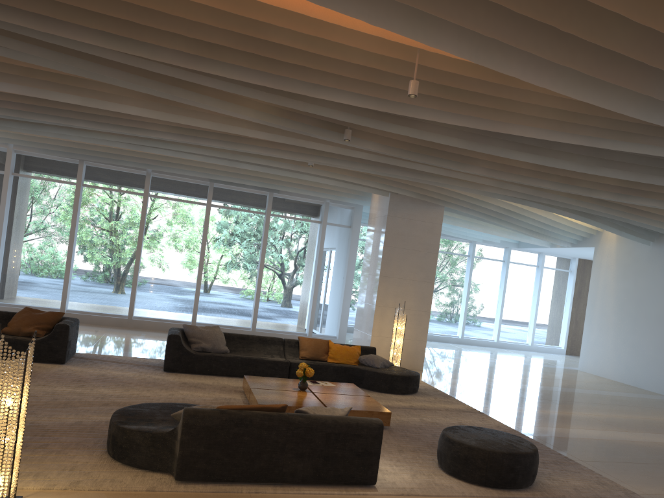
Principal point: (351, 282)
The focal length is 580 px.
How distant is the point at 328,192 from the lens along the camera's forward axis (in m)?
13.1

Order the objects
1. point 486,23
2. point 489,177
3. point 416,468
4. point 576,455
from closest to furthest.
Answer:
1. point 486,23
2. point 416,468
3. point 576,455
4. point 489,177

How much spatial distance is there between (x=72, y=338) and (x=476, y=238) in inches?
545

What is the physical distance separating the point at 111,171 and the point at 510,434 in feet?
34.6

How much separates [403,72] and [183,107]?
3406mm

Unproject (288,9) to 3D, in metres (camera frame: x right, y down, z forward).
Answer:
(-0.53, -2.27, 4.79)

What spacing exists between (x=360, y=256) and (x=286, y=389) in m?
11.4

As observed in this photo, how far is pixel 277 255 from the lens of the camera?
13910 millimetres

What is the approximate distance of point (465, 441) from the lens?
5.49 m

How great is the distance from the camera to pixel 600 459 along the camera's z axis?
6886 mm

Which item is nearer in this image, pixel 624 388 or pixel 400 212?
pixel 400 212

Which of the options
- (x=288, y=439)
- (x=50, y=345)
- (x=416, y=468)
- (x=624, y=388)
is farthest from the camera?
(x=624, y=388)

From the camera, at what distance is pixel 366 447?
4850mm

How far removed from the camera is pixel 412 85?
526 cm

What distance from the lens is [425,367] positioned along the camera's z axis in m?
12.8

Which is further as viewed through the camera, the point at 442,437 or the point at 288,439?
the point at 442,437

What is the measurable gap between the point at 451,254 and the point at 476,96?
1384cm

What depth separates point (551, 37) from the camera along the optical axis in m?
4.30

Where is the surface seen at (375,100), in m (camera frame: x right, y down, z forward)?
(0.24, -1.86, 5.86)

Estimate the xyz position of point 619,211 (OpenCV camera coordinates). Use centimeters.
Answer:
(487, -128, 1046)

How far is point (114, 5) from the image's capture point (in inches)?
188

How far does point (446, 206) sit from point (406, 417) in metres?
5.77

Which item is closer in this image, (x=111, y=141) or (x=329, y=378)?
(x=329, y=378)
